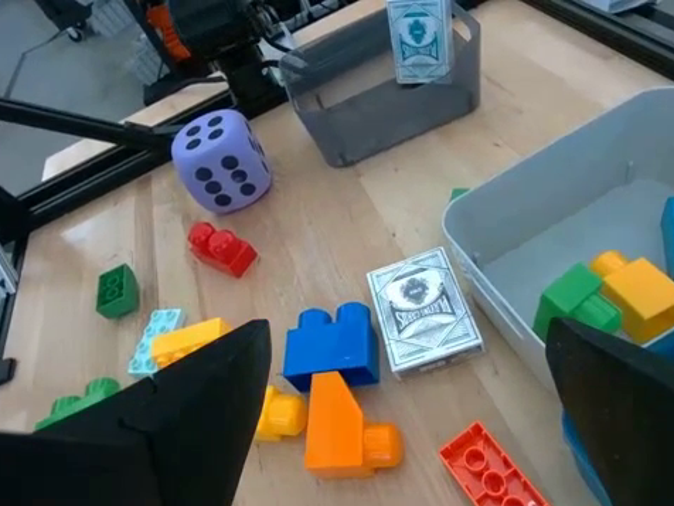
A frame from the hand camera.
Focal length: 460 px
Is the pale grey bin or the orange brick located at x=332, y=423 the nearer one?
Answer: The orange brick
Which one is deeper in the image, the flat red brick located at x=489, y=468 or the white printed packet?
Answer: The white printed packet
